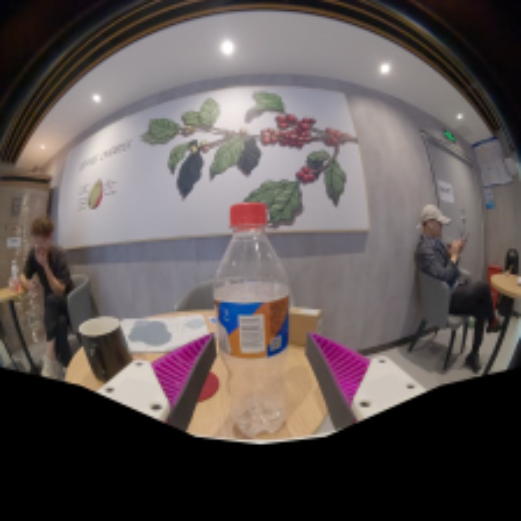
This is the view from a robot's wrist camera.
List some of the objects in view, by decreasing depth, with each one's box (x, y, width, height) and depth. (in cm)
- large botanical wall picture: [58, 86, 312, 163]; 124.9 cm
- gray chair: [174, 279, 40, 33]; 112.7 cm
- white printed paper: [121, 314, 88, 40]; 41.6 cm
- beige box: [288, 307, 35, 40]; 38.0 cm
- red round object: [198, 372, 21, 30]; 25.7 cm
- black mug: [79, 316, 54, 65]; 21.9 cm
- red round object: [230, 202, 37, 26]; 15.1 cm
- clear plastic bottle: [214, 202, 77, 235]; 13.8 cm

